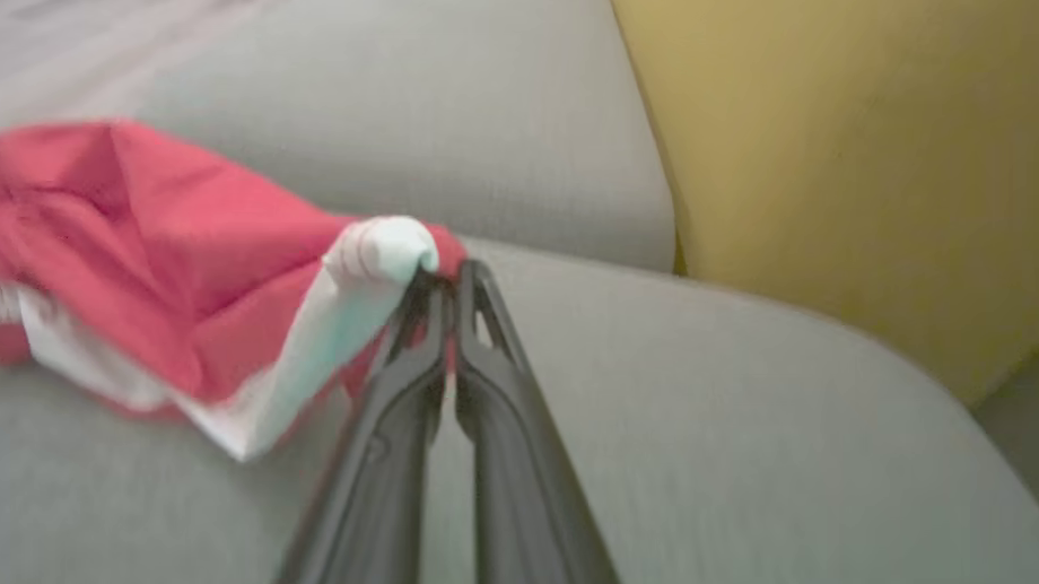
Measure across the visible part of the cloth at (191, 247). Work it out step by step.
Physical span ≈ 11.2 cm
Endpoints: (134, 413), (223, 158)
Span in the image = √((223 - 134)² + (413 - 158)²) = 270 px
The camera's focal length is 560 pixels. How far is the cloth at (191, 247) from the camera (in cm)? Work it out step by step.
Depth = focal length × physical span / span in the image = 560 × 11.2 / 270 = 23.2 cm
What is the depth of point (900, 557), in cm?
23.5
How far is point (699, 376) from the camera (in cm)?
30.3
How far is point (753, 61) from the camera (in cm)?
53.0
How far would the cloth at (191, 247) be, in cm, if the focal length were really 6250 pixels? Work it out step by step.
Depth = focal length × physical span / span in the image = 6250 × 11.2 / 270 = 259.3 cm
